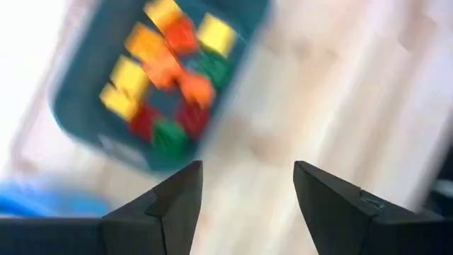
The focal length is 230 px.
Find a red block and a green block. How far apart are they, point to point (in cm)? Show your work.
Red block: pixel (146, 115), depth ≈ 25.6 cm
Green block: pixel (170, 142), depth ≈ 25.6 cm
Gap across the image ≈ 4.0 cm
Depth gap = 25.6 - 25.6 = 0.0 cm
Total distance = √(gap across the image² + depth gap²) = √(4.0² + 0.0²) = 4.0 cm
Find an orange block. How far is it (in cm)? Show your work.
Pixel: (197, 89)
Edges: (179, 80), (215, 98)
Size in pixels = √((215 - 179)² + (98 - 80)²) = 40 px
True size ≈ 4.3 cm
Distance from the camera = focal length × true size / size in pixels = 230 × 4.3 / 40 = 24.7 cm
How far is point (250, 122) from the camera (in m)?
0.284
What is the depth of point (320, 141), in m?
0.287
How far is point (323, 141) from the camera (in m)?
0.287
